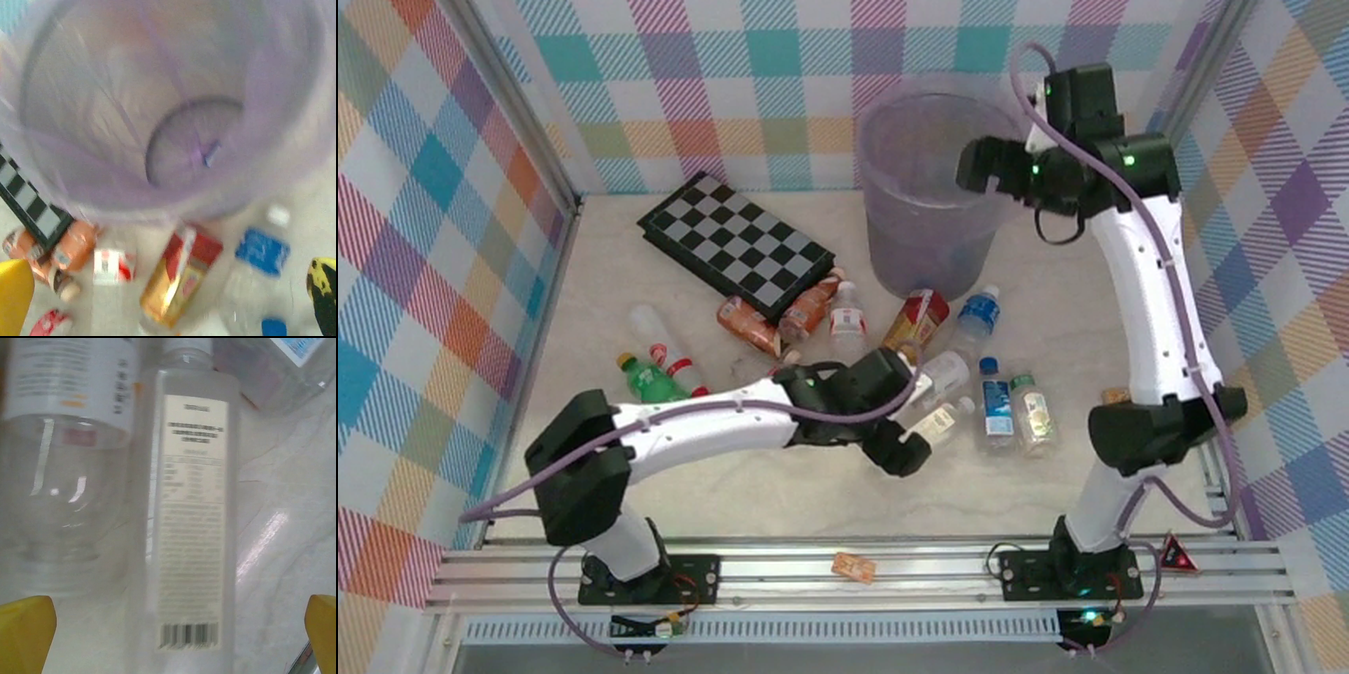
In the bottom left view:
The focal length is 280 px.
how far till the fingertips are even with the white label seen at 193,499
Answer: Roughly 5.5cm.
